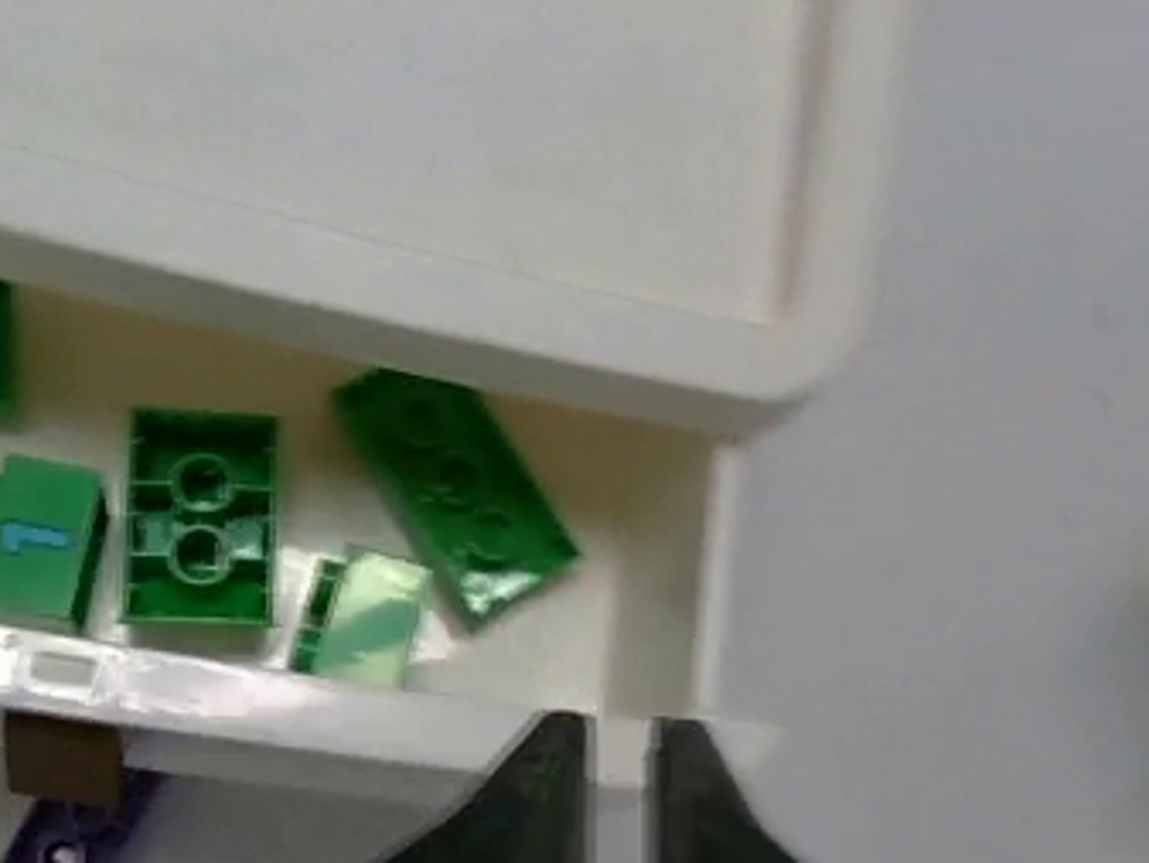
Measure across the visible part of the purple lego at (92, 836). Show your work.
Real size ~ 3.1 cm
Edge pixels: (34, 807), (125, 853)
Size in pixels = sqrt((125 - 34)**2 + (853 - 807)**2) = 102 px
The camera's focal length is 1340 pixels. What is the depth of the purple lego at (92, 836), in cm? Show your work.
Depth = focal length * real size / size in pixels = 1340 * 3.1 / 102 = 40.7 cm
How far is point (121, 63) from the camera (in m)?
0.25
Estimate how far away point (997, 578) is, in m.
0.57
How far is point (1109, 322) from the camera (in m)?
0.63
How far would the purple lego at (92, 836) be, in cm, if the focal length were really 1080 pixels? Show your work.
Depth = focal length * real size / size in pixels = 1080 * 3.1 / 102 = 32.8 cm
